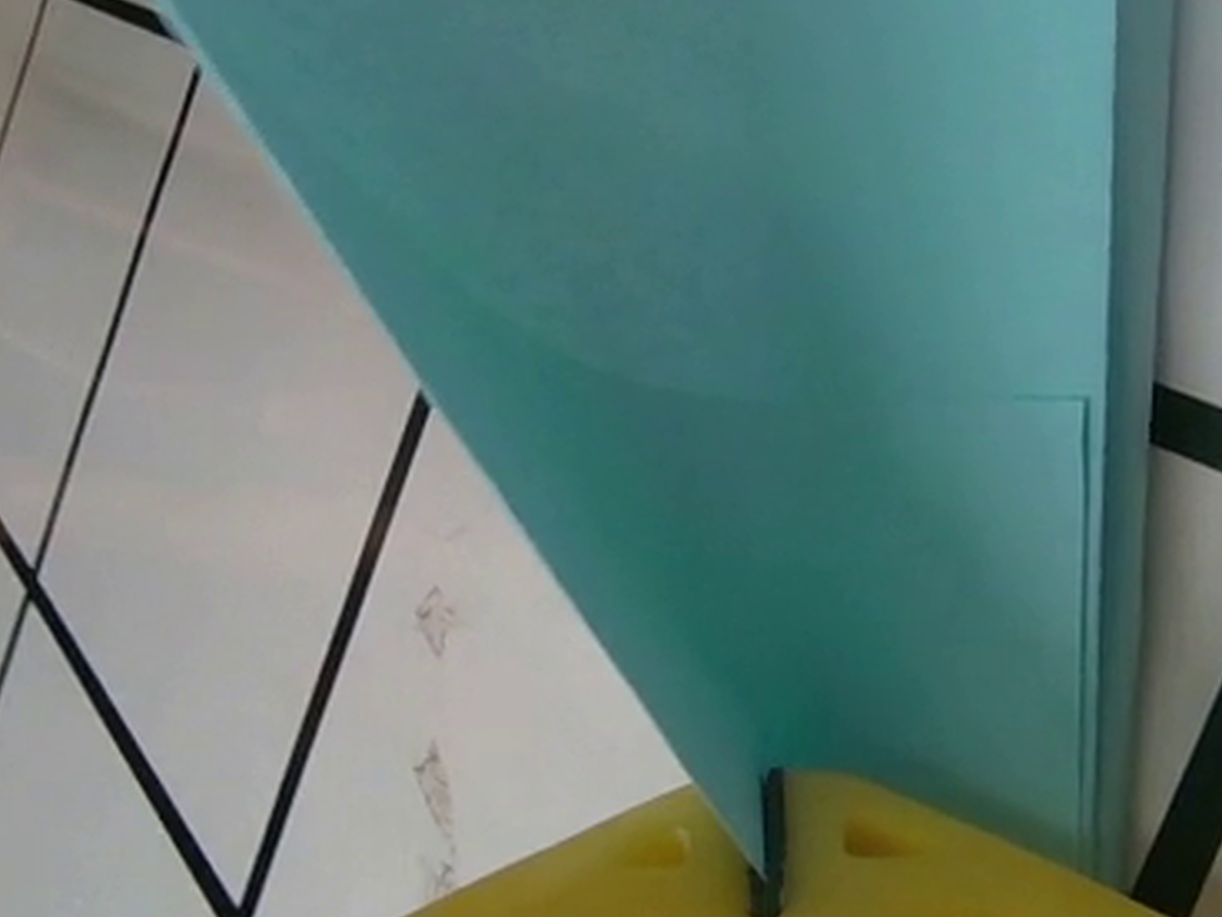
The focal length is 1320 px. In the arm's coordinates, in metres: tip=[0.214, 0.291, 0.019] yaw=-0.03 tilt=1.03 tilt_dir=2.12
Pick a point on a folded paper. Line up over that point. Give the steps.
Folded paper: at (682, 58)
Where the gripper would land: (866, 849)
Offset right in the image ≈ 0.000 m
Offset up in the image ≈ 0.062 m
Image right, in the arm's axes = (cos(yaw), sin(yaw)) = (cos(-0.03), sin(-0.03)) = (1.000, -0.030)
Image up, in the arm's axes = (-sin(yaw), cos(yaw)) = (0.030, 1.000)
Move = offset right × image right + offset up × image up = 0.000 × (1.000, -0.030) + 0.062 × (0.030, 1.000) = (0.002, 0.062) m
Target = tip + move = (0.214, 0.291) + (0.002, 0.062) = (0.216, 0.353) m
Distance to move = √(0.002² + 0.062²) = 0.062 m
Lined up before moving (within 0.02 m)? 0.062 ≥ 0.02, so no
